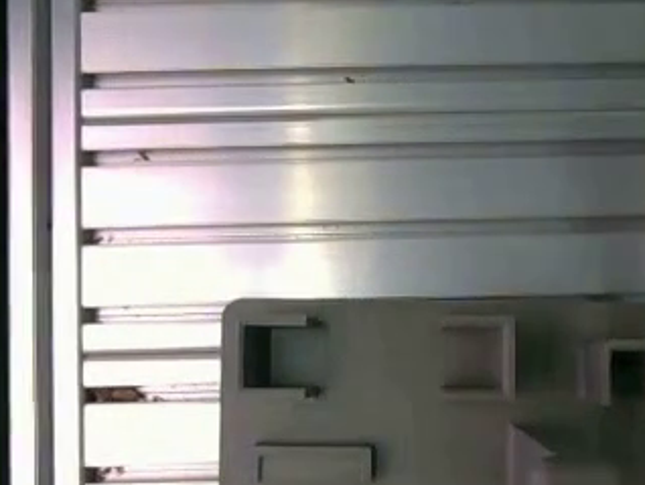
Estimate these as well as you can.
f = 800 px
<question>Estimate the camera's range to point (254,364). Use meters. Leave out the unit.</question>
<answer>0.378</answer>
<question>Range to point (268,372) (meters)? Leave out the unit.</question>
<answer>0.397</answer>
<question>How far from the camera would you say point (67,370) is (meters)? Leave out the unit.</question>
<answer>0.418</answer>
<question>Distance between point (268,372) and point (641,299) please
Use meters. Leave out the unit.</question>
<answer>0.190</answer>
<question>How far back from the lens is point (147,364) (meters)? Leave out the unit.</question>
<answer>0.415</answer>
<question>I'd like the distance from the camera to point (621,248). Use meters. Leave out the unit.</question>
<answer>0.391</answer>
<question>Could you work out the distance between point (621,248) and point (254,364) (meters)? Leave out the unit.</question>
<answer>0.190</answer>
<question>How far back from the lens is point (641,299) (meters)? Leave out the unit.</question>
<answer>0.386</answer>
